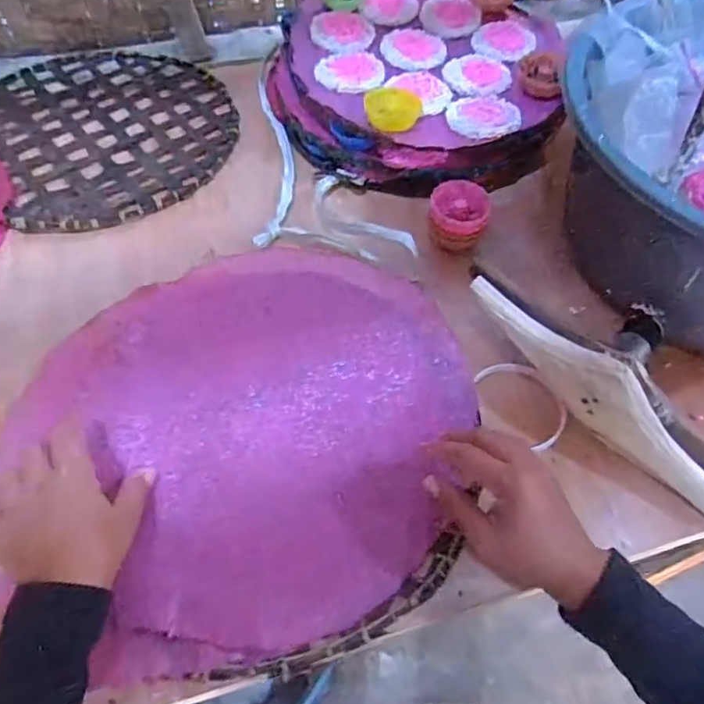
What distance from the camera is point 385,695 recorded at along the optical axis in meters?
1.158

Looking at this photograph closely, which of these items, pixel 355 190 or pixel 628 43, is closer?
pixel 628 43

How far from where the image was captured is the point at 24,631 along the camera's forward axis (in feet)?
1.132

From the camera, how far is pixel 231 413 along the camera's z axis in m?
0.492

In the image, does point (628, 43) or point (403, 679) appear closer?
point (628, 43)

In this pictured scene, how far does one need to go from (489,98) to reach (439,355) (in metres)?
0.324

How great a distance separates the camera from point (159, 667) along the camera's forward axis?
0.382 metres

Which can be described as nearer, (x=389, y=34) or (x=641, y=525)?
(x=641, y=525)

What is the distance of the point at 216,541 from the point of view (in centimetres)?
43.5

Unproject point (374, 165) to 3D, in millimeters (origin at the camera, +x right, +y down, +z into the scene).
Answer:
(26, -207, 622)

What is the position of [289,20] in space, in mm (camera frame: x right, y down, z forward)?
(-78, -415, 707)

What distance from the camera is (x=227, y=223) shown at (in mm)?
616

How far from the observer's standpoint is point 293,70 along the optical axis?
651 millimetres

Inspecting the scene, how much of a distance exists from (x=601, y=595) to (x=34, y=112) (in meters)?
0.806

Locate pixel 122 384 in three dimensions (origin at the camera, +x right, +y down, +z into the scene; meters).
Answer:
(-0.199, 0.028, 0.500)

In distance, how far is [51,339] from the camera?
0.555 metres

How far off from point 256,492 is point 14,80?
2.158 ft

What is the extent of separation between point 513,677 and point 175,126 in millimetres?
1204

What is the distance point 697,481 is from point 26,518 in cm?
48.8

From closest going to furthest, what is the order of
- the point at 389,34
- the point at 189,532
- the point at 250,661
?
the point at 250,661 < the point at 189,532 < the point at 389,34

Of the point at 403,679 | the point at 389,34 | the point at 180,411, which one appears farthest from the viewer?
the point at 403,679

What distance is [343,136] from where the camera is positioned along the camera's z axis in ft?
2.023

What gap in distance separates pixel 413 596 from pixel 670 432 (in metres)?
0.247
